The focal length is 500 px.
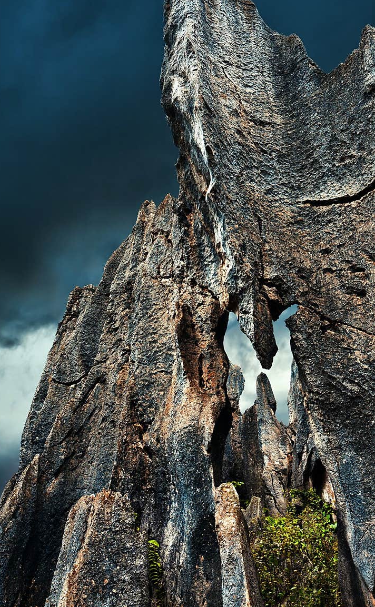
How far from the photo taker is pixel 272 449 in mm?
24904

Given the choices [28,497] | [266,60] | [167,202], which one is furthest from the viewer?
[167,202]

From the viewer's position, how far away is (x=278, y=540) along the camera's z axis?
10.8 meters

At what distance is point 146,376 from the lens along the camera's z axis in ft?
43.6

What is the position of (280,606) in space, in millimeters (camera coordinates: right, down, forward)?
(1805, 5843, 9889)

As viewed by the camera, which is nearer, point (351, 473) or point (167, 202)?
point (351, 473)

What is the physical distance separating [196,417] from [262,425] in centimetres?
1613

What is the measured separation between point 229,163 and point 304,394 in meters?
4.23

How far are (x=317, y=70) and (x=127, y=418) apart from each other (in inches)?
358

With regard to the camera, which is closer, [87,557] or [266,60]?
[87,557]

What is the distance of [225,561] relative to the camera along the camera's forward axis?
6.94m

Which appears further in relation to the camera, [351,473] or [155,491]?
[155,491]

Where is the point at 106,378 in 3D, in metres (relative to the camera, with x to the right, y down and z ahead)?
(-2.50, 2.30, 15.41)

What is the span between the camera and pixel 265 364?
814cm

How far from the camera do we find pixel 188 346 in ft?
37.8

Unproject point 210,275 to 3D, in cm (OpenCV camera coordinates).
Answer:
(47, -59, 1015)

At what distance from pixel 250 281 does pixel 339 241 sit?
1691 mm

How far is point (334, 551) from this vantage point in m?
11.3

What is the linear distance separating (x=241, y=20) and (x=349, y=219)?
6.41 metres

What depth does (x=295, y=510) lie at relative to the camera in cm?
1898

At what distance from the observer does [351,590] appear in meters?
7.65

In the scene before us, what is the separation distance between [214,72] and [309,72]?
2060 millimetres

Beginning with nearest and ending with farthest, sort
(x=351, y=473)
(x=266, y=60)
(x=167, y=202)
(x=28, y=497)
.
(x=351, y=473) → (x=266, y=60) → (x=28, y=497) → (x=167, y=202)
